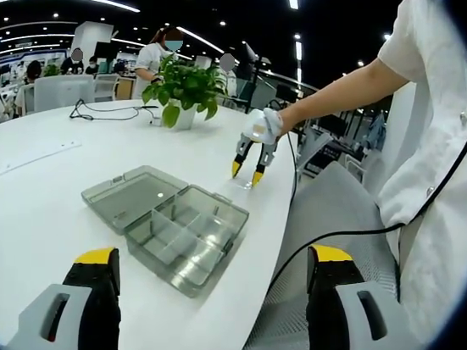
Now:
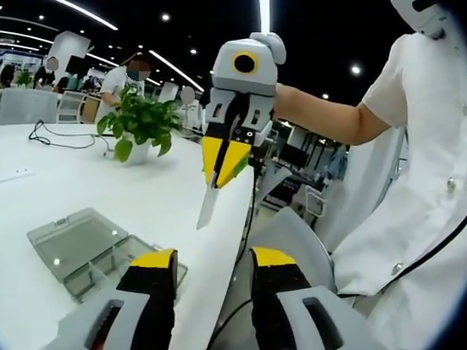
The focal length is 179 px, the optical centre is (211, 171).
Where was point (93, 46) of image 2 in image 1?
[117, 30]
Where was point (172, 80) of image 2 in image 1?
[204, 53]
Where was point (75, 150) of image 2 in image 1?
[120, 121]
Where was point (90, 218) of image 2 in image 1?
[146, 175]
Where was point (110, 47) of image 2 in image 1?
[135, 28]
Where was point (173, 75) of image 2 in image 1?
[204, 49]
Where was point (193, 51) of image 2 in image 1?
[222, 23]
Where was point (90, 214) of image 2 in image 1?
[146, 171]
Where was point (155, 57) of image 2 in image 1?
[184, 32]
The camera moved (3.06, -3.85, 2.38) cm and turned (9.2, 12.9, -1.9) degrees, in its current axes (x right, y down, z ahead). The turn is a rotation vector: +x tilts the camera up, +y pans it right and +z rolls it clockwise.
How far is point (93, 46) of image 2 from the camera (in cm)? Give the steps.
In image 1: (117, 30)
Lens distortion: too large to triangulate
Depth by eye ≈ 336.4 cm
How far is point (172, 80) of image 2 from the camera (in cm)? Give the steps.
In image 1: (204, 53)
Lens distortion: too large to triangulate
Depth by eye ≈ 515.8 cm
